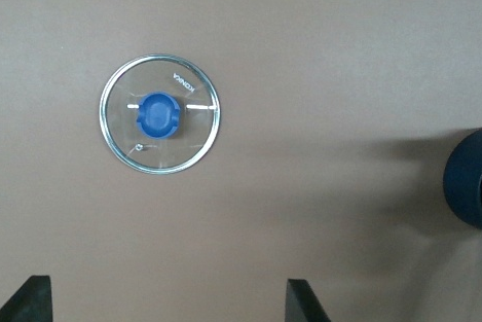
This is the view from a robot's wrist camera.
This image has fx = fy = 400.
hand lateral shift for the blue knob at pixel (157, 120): Left 3.8 cm.
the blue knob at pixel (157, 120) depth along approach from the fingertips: 36.5 cm.
